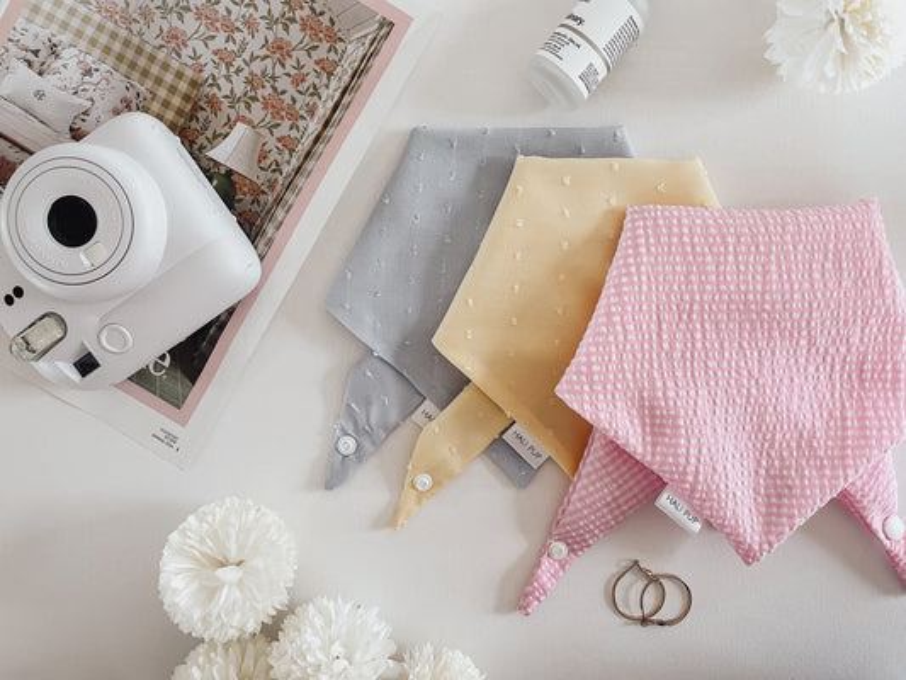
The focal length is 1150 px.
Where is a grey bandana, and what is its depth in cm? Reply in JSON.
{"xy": [429, 274], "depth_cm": 54.4}
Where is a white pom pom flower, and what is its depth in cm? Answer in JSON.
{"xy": [226, 570], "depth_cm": 49.8}
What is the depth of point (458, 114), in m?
0.55
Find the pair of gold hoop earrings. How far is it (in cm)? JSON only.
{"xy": [660, 600], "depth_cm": 54.9}
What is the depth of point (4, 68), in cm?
54.1
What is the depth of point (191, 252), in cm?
51.6
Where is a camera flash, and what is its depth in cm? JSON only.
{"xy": [38, 337], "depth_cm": 52.1}
